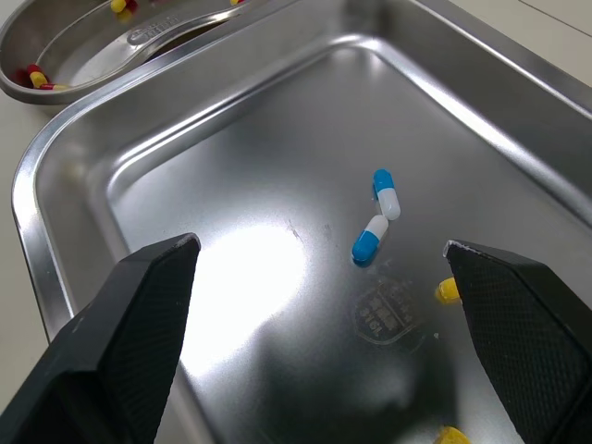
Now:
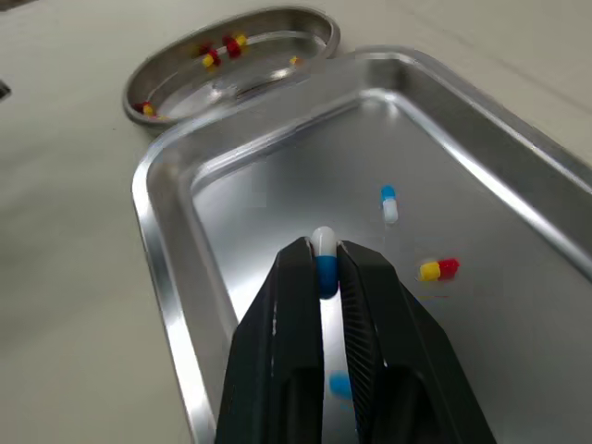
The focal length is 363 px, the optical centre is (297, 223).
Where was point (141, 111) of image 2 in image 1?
[26, 80]
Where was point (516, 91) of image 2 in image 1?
[522, 29]
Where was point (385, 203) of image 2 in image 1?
[381, 193]
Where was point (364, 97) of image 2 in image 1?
[336, 45]
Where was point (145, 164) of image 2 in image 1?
[33, 159]
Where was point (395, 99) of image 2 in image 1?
[377, 47]
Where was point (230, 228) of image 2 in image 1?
hidden
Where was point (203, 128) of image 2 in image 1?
[116, 99]
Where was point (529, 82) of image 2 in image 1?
[536, 17]
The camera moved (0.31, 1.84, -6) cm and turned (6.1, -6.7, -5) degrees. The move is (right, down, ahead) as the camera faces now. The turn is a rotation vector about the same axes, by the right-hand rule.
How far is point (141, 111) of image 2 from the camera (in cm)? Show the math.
Same point in image 1: (26, 80)
Lens distortion: small
Without the rotation = (26, 80) rotated by (-6.1, 6.7, 5) degrees = (105, 113)
Disparity in x = 105 - 141 = -36 px
Pixels from centre = 105 - 297 = -192 px
Depth = (focal length * move right - pixels from centre * move ahead) / disparity = (363 * 0.31 - (-192) * (-6)) / (-36) = (112.53 - 1152) / (-36) = -1039.47 / (-36) = 28.9 cm
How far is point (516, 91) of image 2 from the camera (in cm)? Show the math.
Same point in image 1: (522, 29)
Lens distortion: small
Without the rotation = (522, 29) rotated by (-6.1, 6.7, 5) degrees = (588, 85)
Disparity in x = 588 - 516 = 72 px
Pixels from centre = 588 - 297 = 291 px
Depth = (focal length * move right - pixels from centre * move ahead) / disparity = (363 * 0.31 - 291 * (-6)) / 72 = (112.53 - (-1746)) / 72 = 1858.53 / 72 = 25.8 cm
